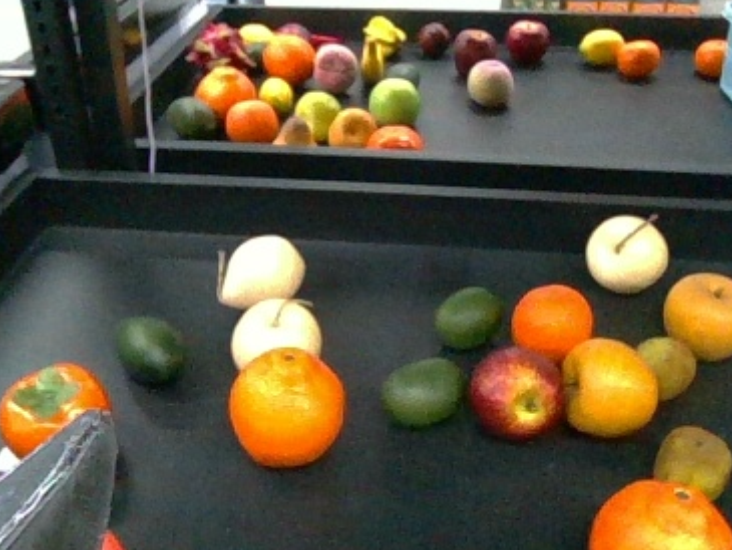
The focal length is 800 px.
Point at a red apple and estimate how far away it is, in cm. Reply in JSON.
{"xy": [514, 392], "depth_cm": 67.9}
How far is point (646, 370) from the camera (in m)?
0.70
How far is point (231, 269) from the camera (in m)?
0.86
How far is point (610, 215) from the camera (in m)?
0.95
